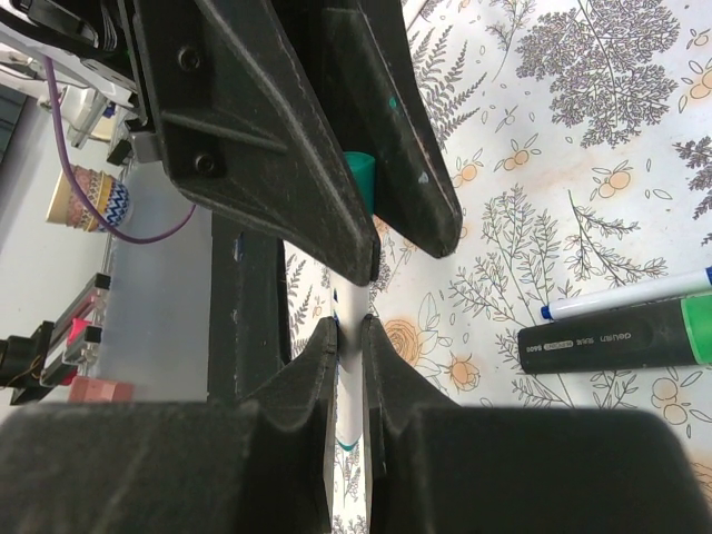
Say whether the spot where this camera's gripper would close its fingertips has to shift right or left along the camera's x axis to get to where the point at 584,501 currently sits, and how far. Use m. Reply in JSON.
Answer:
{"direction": "right", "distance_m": 0.017}

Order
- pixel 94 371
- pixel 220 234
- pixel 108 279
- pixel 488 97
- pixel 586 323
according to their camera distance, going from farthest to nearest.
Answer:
pixel 108 279 → pixel 94 371 → pixel 220 234 → pixel 488 97 → pixel 586 323

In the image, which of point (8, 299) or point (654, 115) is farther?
point (8, 299)

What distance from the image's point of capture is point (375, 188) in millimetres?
118

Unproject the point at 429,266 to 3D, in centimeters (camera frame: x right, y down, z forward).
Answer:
(5.0, -0.4, 29.5)

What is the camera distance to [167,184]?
2.434 feet

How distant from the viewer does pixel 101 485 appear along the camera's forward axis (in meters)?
0.031

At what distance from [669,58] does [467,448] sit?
0.275 meters

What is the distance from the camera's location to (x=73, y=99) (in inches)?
49.81

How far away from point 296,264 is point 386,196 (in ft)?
0.975

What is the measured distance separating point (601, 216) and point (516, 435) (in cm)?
22.8

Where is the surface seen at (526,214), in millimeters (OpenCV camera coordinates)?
(100, -34, 256)

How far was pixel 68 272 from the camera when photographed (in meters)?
2.186

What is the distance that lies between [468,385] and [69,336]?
88.3 cm

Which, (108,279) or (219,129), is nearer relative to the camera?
(219,129)

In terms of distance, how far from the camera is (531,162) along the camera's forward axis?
26.4 cm

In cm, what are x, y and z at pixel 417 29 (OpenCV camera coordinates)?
(5.3, -21.1, 37.8)

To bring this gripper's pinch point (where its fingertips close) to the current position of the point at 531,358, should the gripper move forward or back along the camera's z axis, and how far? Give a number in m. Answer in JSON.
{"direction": "forward", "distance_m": 0.069}

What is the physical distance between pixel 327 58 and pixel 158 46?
0.147ft

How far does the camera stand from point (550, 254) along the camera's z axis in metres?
0.239

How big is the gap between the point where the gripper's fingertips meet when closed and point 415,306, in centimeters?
15.1

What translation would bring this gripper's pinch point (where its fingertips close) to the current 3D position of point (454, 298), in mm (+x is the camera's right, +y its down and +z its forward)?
(63, -2, 125)

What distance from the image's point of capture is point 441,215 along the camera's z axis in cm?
10.3

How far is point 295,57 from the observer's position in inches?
3.92

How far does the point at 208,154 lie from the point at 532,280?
7.22 inches

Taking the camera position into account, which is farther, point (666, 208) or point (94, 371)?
point (94, 371)

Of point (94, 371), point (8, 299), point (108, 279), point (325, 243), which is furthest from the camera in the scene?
point (8, 299)
